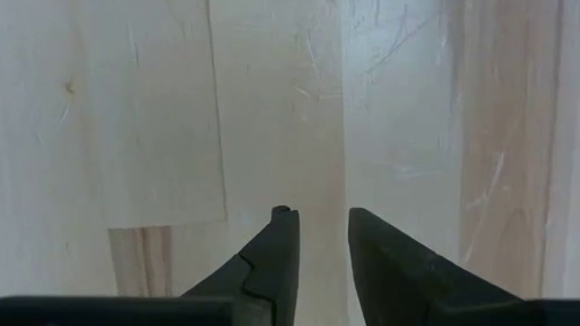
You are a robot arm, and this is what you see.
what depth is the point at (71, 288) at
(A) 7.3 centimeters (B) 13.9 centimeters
B

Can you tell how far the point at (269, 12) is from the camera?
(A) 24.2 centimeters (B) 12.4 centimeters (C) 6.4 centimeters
B

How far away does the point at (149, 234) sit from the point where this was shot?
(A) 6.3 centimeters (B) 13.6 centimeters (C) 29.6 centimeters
B

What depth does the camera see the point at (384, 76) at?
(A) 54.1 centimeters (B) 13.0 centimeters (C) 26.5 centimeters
B

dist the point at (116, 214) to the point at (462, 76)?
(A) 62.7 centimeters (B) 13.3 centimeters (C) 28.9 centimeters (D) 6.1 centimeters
B

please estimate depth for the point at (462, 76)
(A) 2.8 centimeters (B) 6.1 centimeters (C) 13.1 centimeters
C

